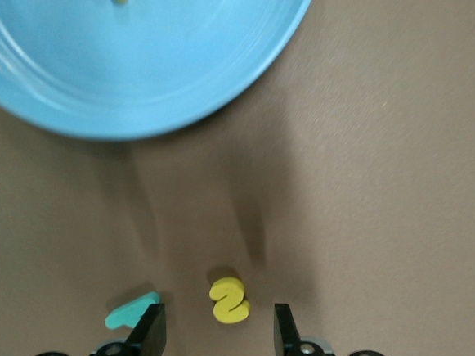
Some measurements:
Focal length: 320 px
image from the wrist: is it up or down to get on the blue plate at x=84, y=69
up
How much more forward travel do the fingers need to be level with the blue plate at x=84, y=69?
1.1cm
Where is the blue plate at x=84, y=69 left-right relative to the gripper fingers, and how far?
left by 7.0cm
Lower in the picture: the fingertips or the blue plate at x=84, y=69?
the fingertips
